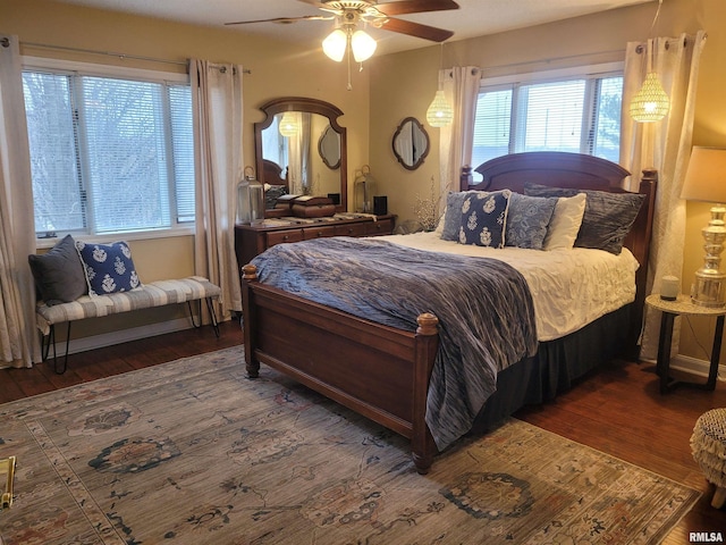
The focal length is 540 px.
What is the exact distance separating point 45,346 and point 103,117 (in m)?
1.77

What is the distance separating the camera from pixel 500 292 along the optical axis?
9.24ft

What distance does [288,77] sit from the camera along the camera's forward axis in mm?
5160

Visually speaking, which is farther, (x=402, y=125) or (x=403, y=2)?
(x=402, y=125)

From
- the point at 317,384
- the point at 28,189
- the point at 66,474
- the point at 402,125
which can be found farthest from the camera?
the point at 402,125

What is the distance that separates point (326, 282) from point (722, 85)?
2825 mm

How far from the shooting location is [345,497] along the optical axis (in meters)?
2.33

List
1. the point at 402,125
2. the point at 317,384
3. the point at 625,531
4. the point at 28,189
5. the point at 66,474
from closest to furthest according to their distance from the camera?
the point at 625,531 < the point at 66,474 < the point at 317,384 < the point at 28,189 < the point at 402,125

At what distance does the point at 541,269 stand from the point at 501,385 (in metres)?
0.75

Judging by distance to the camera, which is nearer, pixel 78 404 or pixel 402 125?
pixel 78 404

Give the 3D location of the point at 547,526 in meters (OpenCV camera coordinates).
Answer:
(0.73, 1.01, 2.15)

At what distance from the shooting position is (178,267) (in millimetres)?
4664

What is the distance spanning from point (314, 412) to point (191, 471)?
31.2 inches

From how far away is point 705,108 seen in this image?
3.53 metres

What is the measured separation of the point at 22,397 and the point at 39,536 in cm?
152

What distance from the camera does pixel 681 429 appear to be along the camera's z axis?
2934 mm

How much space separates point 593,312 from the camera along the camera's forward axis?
11.2 ft

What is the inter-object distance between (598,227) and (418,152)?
2.22 m

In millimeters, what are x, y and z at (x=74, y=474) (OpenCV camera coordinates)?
(-1343, 937, 2510)

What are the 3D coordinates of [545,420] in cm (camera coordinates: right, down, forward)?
(103, 84, 305)

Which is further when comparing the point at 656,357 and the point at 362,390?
the point at 656,357

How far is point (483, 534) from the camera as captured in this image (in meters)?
2.10

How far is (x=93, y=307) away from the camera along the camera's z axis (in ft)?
12.4
